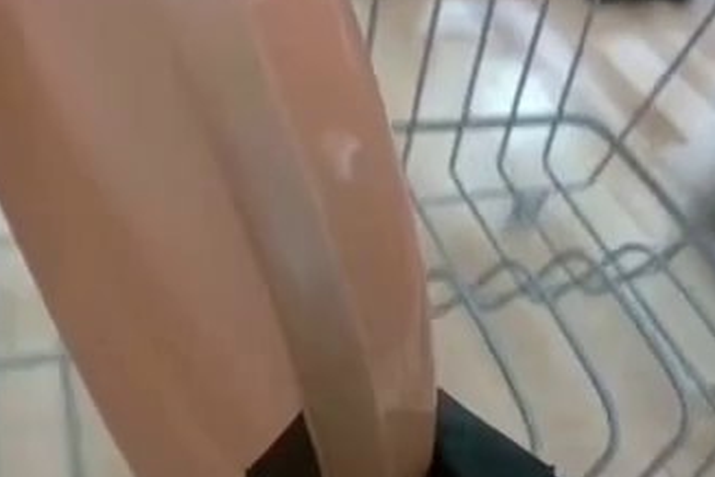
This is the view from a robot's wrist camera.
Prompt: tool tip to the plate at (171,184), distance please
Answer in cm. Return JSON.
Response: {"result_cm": 6.5}

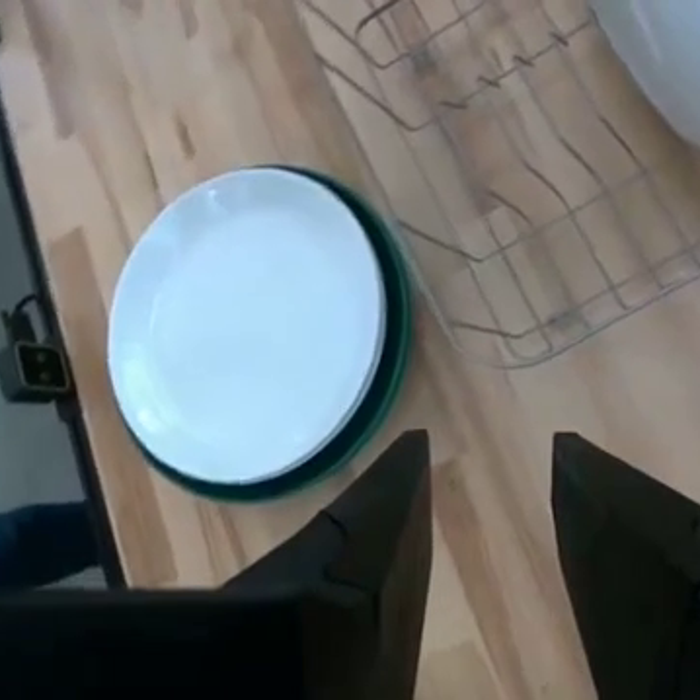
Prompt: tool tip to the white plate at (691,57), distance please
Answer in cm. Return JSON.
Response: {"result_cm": 27.8}

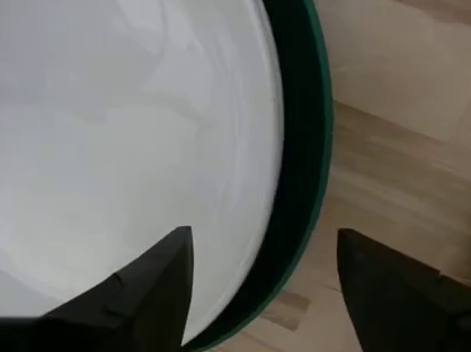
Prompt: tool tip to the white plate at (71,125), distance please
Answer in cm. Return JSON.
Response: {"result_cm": 14.6}

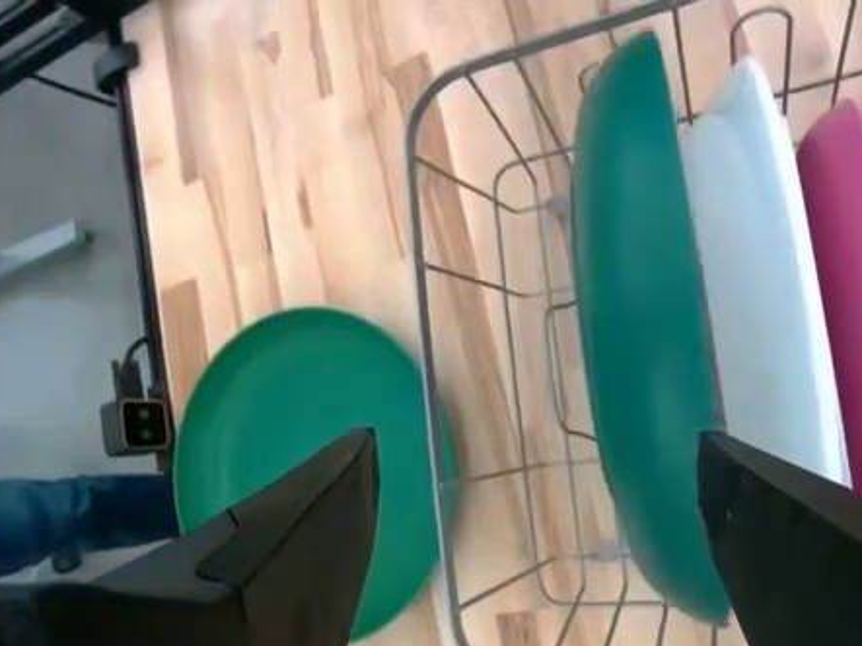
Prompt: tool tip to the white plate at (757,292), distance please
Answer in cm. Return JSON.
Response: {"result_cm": 10.0}

